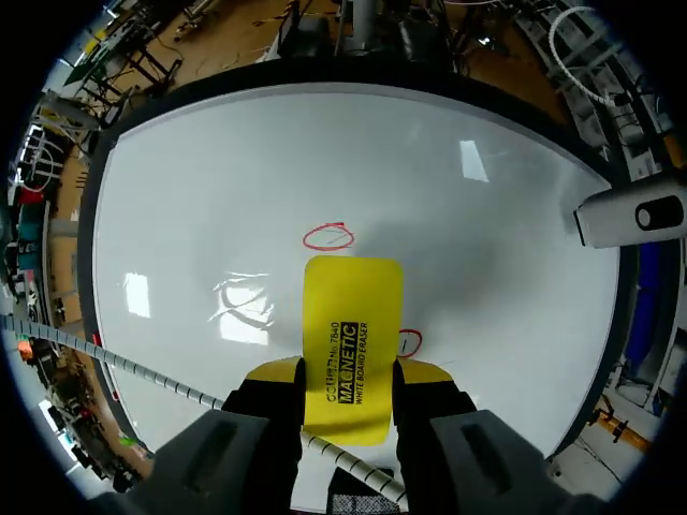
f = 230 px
Of the two, the point at 308,130 and the point at 356,312, which is closest to the camera? Tell me briefly.

The point at 356,312, I think.

Of the two, the point at 511,265 and the point at 346,320, which is closest to the camera? Tell me briefly.

The point at 346,320, I think.

Estimate how far the point at 308,130 lies from the point at 454,249 in the physical scene. (in m) Tell me briefly.

Roughly 0.163 m in a straight line.

